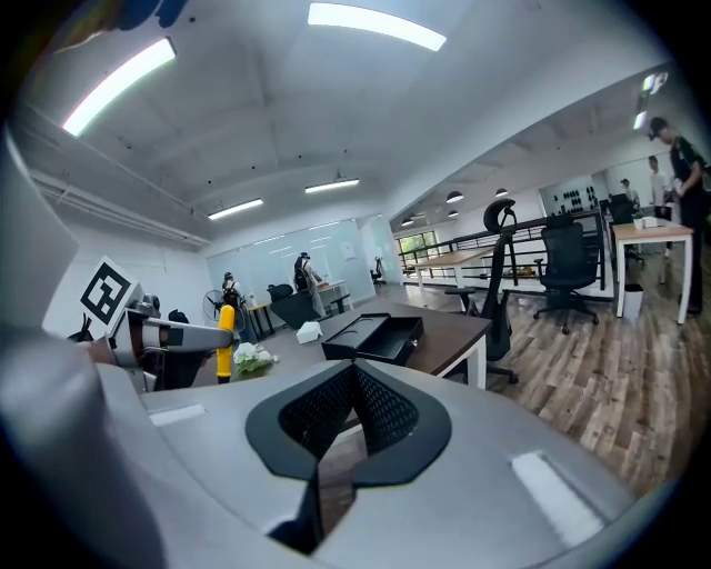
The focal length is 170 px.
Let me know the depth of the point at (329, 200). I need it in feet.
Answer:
14.7ft.
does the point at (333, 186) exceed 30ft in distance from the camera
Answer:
No.
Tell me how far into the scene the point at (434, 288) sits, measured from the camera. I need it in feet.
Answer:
12.4ft.
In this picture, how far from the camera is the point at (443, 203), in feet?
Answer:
14.8ft.
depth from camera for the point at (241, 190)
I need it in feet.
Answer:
11.2ft.
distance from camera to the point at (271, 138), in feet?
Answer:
8.0ft.
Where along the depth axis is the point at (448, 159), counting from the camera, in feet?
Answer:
7.6ft.
